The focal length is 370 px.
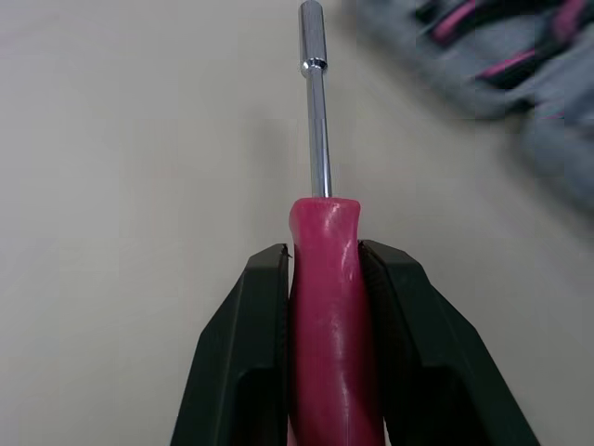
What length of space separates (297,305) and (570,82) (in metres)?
0.185

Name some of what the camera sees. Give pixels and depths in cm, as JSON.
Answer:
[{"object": "screwdriver", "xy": [327, 308], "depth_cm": 7.5}]

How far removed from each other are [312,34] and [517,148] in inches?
4.54

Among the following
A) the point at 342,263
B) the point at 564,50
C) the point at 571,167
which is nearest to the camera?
the point at 342,263

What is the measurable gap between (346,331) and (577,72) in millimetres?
192

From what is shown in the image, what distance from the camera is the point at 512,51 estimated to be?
0.192m

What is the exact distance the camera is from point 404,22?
200mm

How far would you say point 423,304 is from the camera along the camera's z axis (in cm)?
6.5

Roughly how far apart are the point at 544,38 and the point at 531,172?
0.083 meters

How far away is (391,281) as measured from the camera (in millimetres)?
71

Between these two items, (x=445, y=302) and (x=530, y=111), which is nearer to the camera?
(x=445, y=302)

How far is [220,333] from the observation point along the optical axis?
65 mm

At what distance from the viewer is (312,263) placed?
82 millimetres

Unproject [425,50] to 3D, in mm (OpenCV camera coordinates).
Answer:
(69, -91, 192)

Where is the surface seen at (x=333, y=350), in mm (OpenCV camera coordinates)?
(7, 25, 71)

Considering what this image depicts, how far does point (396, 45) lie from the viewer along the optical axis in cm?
19.5

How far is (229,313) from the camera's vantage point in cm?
7.0

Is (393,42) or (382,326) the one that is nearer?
(382,326)
